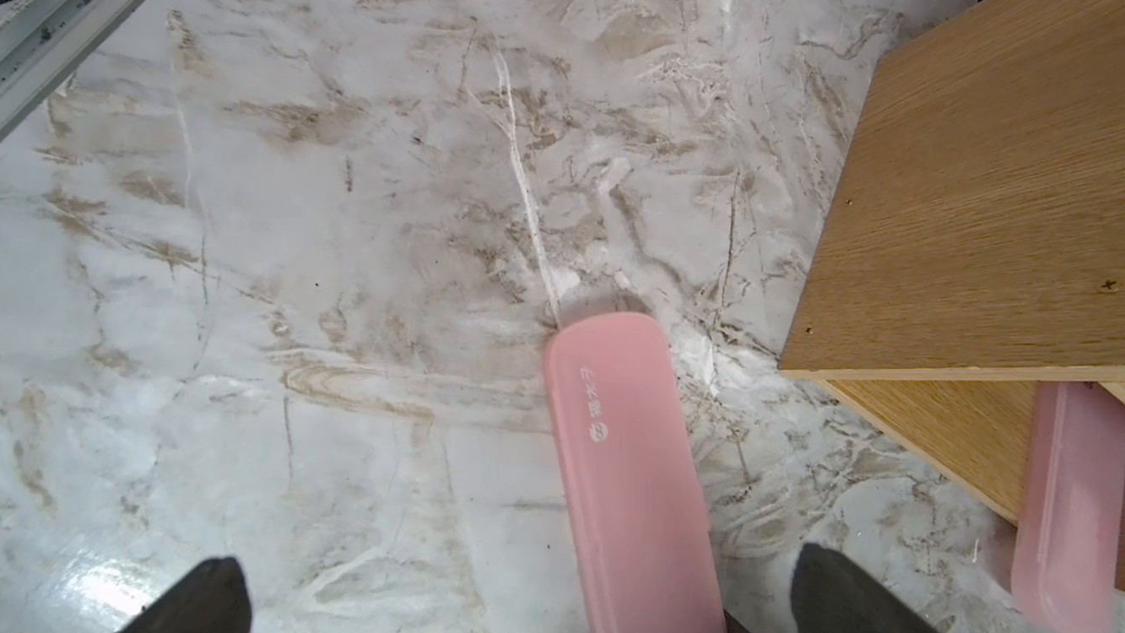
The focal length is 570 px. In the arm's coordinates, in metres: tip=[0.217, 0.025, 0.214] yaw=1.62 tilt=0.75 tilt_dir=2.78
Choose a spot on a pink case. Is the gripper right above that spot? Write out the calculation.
Pink case: at (640, 520)
Spot straight below the gripper: (380, 452)
Error right in the picture ≈ 0.132 m
Error up in the picture ≈ -0.035 m
Picture right, in the arm's axes = (cos(yaw), sin(yaw)) = (cos(1.62), sin(1.62)) = (-0.049, 0.999)
Picture up, in the arm's axes = (-sin(yaw), cos(yaw)) = (-0.999, -0.049)
Move = error right · picture right + error up · picture up = 0.132 · (-0.049, 0.999) + (-0.035) · (-0.999, -0.049) = (0.028, 0.134) m
Goal = tip + move = (0.217, 0.025) + (0.028, 0.134) = (0.245, 0.159) m
Distance to move = √(0.028² + 0.134²) = 0.137 m
Lined up (within 0.02 m)? 0.137 ≥ 0.02, so no
